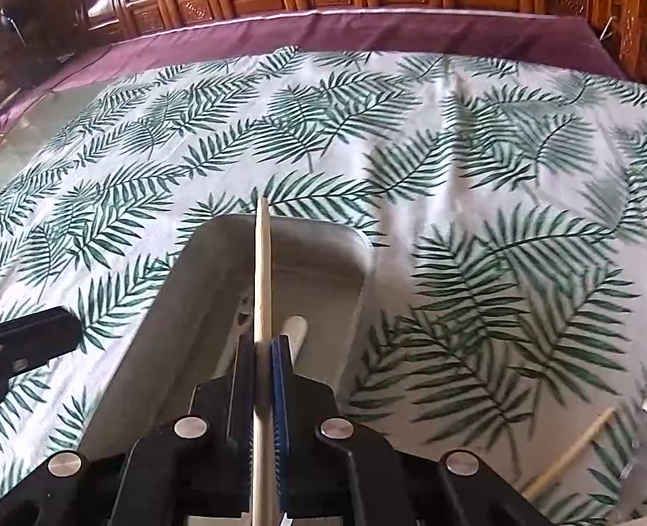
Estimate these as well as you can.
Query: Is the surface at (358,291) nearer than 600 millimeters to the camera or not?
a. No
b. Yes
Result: b.
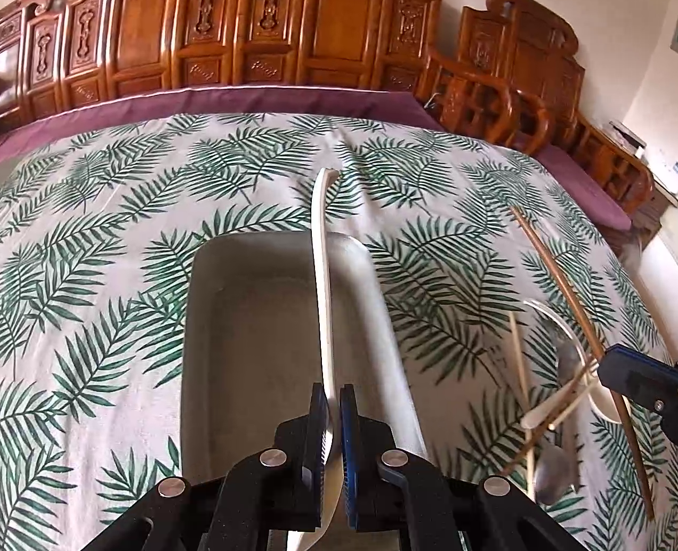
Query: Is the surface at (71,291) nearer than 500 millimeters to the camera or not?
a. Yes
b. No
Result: a.
